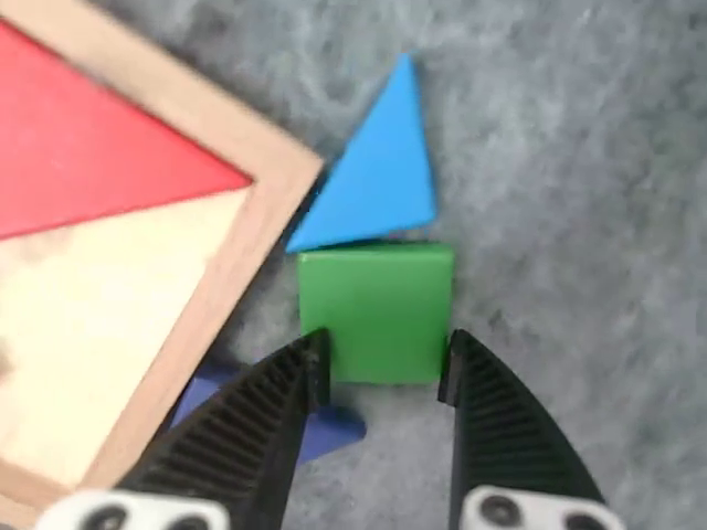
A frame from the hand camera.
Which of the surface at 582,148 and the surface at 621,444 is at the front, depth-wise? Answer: surface at 582,148
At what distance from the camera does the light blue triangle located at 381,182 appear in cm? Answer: 10.9
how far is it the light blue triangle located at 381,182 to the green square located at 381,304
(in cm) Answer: 2.9
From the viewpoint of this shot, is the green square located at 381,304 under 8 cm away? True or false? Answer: false
